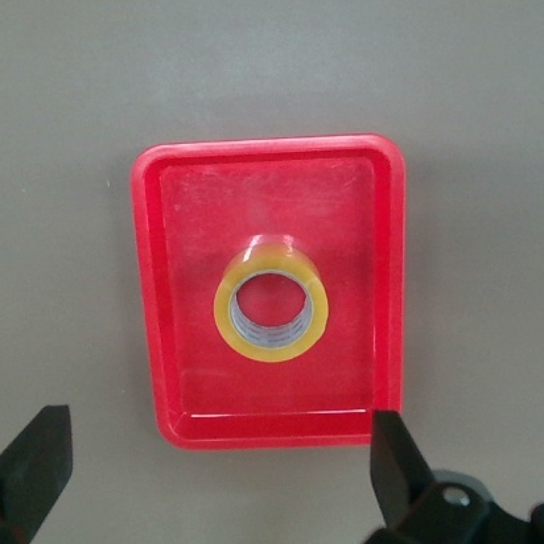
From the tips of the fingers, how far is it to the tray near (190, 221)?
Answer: 38.0 centimetres.
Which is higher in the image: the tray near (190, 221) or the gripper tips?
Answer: The tray near (190, 221).
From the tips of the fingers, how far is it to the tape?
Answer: 33.7 centimetres.
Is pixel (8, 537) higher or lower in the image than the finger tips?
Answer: Lower.
